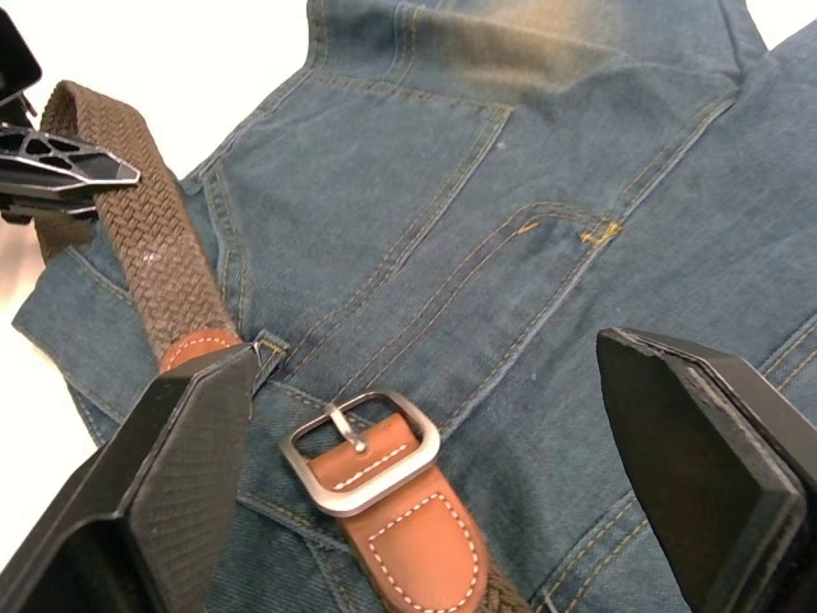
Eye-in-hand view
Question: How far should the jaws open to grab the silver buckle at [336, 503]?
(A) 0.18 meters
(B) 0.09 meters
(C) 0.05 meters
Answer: C

